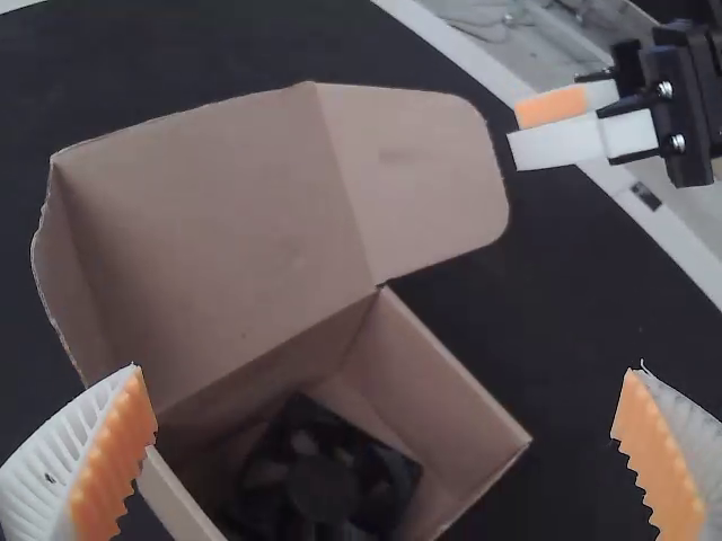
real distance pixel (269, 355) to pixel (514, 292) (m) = 0.291
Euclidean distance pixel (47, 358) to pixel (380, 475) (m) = 0.235
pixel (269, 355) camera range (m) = 0.326
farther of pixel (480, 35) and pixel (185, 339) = pixel (480, 35)
